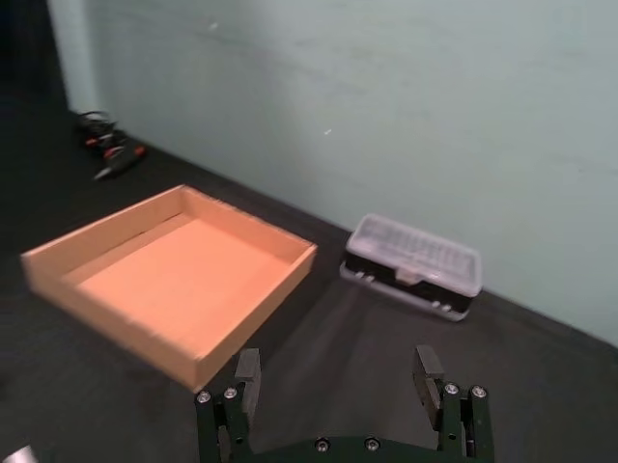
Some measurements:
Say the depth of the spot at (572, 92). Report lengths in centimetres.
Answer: The depth is 58.7 centimetres.
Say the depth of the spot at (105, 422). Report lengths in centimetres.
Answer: The depth is 27.1 centimetres.
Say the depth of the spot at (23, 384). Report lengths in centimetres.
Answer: The depth is 28.2 centimetres.
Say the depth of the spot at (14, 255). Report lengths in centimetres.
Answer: The depth is 38.9 centimetres.
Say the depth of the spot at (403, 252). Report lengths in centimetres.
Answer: The depth is 45.4 centimetres.
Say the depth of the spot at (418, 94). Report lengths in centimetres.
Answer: The depth is 69.4 centimetres.
